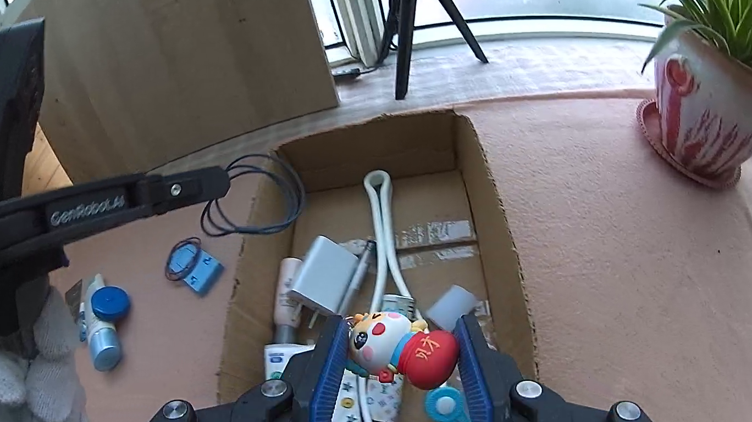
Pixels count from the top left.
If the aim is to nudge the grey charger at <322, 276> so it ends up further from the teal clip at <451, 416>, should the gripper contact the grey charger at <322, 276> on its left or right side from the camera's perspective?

Right.

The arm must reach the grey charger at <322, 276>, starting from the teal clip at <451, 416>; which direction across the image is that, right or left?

Left.

